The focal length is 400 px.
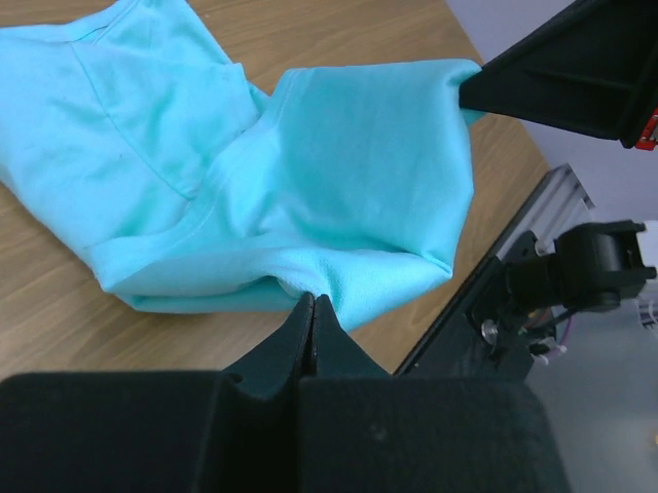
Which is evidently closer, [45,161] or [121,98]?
[45,161]

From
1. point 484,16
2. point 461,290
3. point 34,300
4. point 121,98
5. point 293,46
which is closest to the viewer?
point 34,300

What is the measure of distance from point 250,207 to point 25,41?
0.621ft

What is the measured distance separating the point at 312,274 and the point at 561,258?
1.238 ft

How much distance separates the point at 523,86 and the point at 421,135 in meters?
0.057

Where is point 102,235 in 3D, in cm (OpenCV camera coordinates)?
(-15.1, -1.0, 26.3)

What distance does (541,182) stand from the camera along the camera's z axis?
645mm

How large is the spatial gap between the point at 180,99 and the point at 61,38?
87 millimetres

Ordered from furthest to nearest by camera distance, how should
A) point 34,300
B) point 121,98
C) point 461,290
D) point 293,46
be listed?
point 461,290
point 293,46
point 121,98
point 34,300

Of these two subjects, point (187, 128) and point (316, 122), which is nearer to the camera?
point (316, 122)

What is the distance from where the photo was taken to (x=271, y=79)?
1.305 ft

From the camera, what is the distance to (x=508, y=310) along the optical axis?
48.1 centimetres

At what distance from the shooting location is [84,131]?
280 mm

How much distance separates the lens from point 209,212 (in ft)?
0.938

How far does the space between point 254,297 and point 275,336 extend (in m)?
0.087

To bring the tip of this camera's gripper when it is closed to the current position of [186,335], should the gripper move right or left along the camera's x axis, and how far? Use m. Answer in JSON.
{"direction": "left", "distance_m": 0.099}

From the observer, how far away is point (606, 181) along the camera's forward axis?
2.161 feet

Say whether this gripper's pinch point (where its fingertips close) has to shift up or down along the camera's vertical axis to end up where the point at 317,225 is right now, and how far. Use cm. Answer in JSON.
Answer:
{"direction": "up", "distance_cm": 3.5}

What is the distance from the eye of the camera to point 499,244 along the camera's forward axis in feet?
1.721

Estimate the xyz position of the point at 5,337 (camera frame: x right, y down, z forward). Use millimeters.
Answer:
(-193, 51, 236)

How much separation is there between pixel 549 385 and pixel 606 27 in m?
0.448

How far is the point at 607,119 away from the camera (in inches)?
7.69

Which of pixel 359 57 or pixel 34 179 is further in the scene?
pixel 359 57

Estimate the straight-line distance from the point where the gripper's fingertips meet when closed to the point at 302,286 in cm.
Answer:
0.7

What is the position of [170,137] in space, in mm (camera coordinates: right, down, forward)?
(-127, -90, 314)

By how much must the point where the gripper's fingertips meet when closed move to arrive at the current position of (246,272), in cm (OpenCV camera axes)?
(-2.9, -1.0, 1.9)

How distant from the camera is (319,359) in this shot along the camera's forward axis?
0.277 feet
